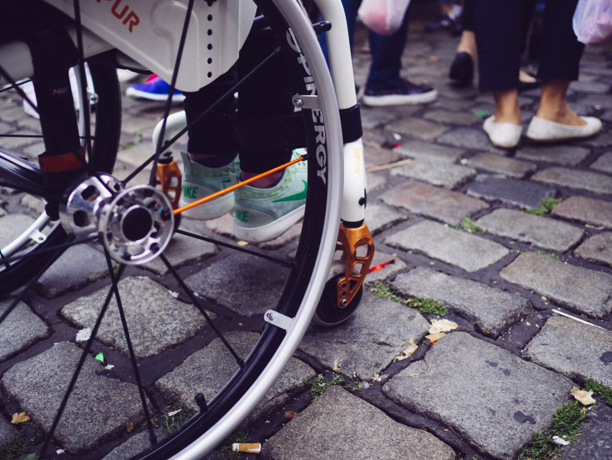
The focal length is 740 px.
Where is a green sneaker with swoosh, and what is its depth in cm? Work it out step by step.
Pixel: (270, 205)
Edge pixels: (236, 237), (306, 172)
Span in pixels = sqrt((306 - 236)**2 + (237 - 172)**2) = 96 px
Actual span ~ 17.4 cm
Depth = focal length * actual span / span in pixels = 740 * 17.4 / 96 = 134.1 cm
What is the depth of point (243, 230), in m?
1.36
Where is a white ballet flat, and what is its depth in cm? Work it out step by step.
Pixel: (561, 129)
Edge pixels: (527, 131), (601, 127)
Span in pixels = sqrt((601 - 527)**2 + (131 - 127)**2) = 74 px
Actual span ~ 19.8 cm
Depth = focal length * actual span / span in pixels = 740 * 19.8 / 74 = 198.0 cm
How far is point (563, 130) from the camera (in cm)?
196.8
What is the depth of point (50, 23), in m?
1.00
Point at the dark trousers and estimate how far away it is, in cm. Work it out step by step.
Pixel: (387, 57)
Edge pixels: (377, 89), (409, 7)
Span in pixels = sqrt((409 - 377)**2 + (89 - 7)**2) = 88 px
Actual span ~ 27.6 cm
Depth = focal length * actual span / span in pixels = 740 * 27.6 / 88 = 232.1 cm
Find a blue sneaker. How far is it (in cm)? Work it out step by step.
Pixel: (154, 90)
Edge pixels: (127, 88), (182, 94)
Span in pixels = sqrt((182 - 127)**2 + (94 - 88)**2) = 55 px
Actual span ~ 18.4 cm
Depth = focal length * actual span / span in pixels = 740 * 18.4 / 55 = 247.6 cm
